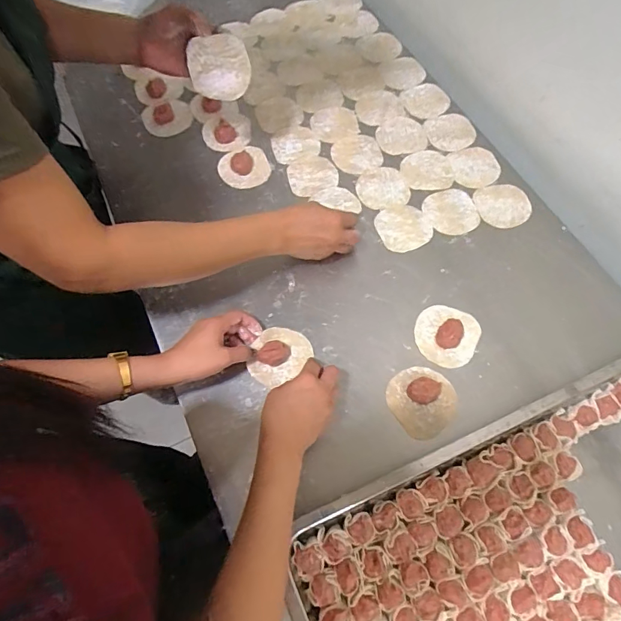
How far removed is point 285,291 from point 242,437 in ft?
0.666

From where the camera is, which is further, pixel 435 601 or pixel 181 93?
pixel 181 93

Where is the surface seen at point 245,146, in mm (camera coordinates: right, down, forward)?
(-108, -272, 720)

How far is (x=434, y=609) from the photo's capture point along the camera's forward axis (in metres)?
0.424

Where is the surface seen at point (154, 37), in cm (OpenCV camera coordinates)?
(-20.6, -36.1, 57.3)

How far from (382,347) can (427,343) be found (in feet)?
0.195

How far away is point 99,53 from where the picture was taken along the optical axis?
1.965ft

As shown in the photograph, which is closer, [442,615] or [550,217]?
[442,615]

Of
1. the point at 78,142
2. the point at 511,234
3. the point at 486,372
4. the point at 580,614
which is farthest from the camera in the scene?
the point at 78,142

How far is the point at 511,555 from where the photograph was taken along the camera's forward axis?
44.3 centimetres

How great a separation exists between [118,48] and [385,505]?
2.163 ft

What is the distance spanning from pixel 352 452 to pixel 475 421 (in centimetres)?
15.7

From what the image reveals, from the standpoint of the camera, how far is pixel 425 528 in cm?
45.5

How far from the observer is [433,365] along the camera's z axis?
1.852 ft

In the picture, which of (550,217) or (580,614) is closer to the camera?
(580,614)

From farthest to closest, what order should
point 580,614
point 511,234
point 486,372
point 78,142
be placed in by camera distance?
point 78,142
point 511,234
point 486,372
point 580,614

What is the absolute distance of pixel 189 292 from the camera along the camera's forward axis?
0.611m

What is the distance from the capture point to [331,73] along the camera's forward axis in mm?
784

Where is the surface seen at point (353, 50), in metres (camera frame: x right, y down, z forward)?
(0.081, -0.486, 0.810)

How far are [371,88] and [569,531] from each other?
716 mm

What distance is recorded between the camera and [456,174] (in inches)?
27.06

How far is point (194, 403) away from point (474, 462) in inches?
13.39

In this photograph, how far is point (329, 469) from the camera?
513mm
